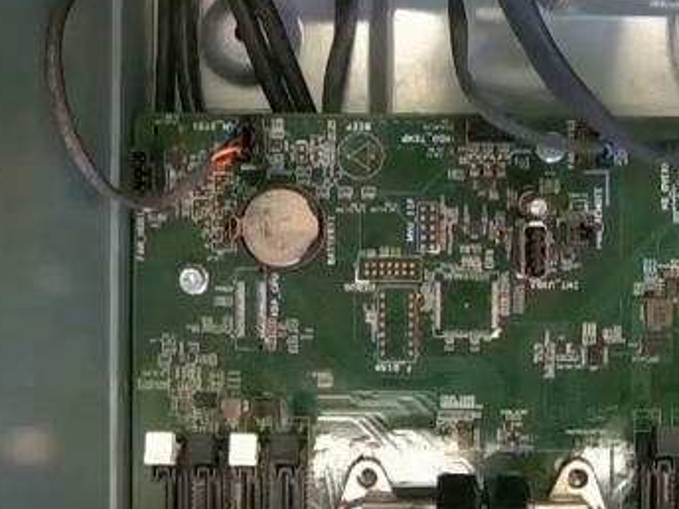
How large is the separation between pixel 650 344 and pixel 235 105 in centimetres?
13.3

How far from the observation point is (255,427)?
215 mm

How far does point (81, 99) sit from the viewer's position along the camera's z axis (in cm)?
19.1

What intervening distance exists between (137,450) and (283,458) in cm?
4.5

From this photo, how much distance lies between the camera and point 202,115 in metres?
0.213

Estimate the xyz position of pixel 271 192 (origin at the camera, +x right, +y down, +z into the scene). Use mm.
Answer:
(-17, -16, 205)

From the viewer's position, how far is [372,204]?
0.208m

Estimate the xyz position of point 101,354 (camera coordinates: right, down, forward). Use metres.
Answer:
(-0.059, 0.025, 0.207)

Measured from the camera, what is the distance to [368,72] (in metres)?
0.222

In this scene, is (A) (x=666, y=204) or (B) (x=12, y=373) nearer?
(B) (x=12, y=373)

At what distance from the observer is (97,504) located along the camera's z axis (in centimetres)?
20.7

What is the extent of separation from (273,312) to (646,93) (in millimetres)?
120

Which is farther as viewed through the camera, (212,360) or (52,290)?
(212,360)

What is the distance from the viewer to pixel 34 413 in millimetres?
174

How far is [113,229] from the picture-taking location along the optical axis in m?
0.210

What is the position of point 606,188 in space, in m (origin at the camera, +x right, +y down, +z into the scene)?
(0.071, -0.017, 0.201)

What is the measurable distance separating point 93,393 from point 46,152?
6.2 cm

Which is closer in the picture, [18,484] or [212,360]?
[18,484]

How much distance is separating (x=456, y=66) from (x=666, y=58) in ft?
0.199

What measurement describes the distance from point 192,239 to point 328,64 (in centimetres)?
6.1

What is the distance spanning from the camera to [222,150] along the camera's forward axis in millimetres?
190
